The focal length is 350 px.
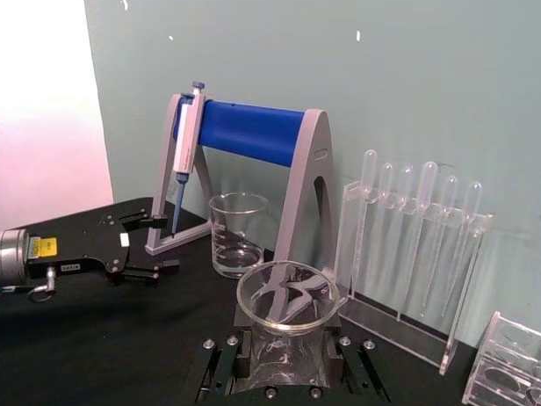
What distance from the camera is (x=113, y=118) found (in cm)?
94.8

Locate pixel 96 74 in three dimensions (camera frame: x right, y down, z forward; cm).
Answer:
(-47.8, -35.3, 94.2)

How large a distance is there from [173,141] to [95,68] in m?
0.57

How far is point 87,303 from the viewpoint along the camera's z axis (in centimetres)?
47.9

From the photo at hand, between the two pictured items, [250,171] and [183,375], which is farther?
[250,171]

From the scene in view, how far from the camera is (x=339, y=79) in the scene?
0.46 meters

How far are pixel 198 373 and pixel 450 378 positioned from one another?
1.202 feet

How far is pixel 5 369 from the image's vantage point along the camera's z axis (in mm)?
374

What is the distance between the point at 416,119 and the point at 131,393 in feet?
1.43

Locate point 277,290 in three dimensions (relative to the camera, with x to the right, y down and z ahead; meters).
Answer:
(0.004, 0.043, 0.169)

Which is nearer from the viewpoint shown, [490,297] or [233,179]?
[490,297]

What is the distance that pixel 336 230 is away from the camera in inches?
19.84

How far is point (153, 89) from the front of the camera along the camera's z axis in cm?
77.3

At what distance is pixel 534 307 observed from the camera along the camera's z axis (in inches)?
14.66

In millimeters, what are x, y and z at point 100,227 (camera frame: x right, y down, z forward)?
(-193, 28, 392)

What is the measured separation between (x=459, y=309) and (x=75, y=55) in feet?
3.34

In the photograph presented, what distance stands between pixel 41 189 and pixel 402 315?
0.95 metres

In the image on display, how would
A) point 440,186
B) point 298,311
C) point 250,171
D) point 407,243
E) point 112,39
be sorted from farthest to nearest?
point 112,39, point 250,171, point 407,243, point 440,186, point 298,311

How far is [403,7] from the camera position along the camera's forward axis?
1.265 feet

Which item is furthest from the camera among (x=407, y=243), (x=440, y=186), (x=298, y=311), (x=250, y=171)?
(x=250, y=171)

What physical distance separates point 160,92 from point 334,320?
72.9 centimetres

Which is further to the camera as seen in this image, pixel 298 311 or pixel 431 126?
pixel 431 126

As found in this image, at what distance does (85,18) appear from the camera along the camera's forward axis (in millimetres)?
886
